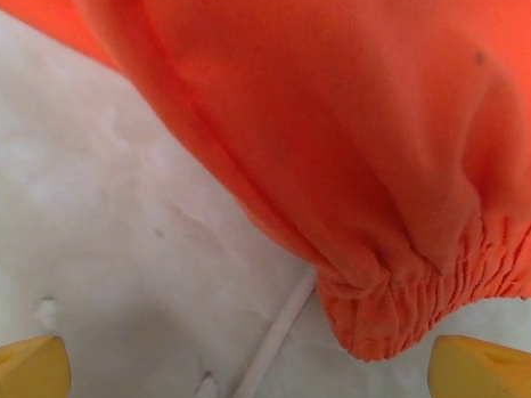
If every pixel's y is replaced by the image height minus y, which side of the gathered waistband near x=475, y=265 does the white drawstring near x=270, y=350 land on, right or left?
Left
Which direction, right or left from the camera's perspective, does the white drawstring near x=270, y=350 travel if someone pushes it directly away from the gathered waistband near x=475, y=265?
Left
